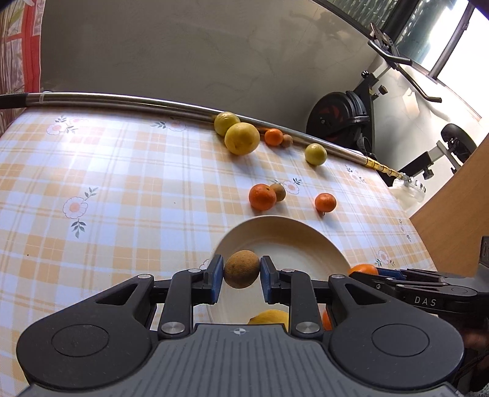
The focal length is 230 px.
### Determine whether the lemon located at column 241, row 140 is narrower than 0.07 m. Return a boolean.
true

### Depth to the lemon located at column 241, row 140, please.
The z-distance from the camera to the lemon located at column 241, row 140 is 13.7 in.

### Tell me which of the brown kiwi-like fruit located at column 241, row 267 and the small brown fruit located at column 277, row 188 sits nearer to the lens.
Of the small brown fruit located at column 277, row 188 and the brown kiwi-like fruit located at column 241, row 267, the one nearer the lens is the brown kiwi-like fruit.

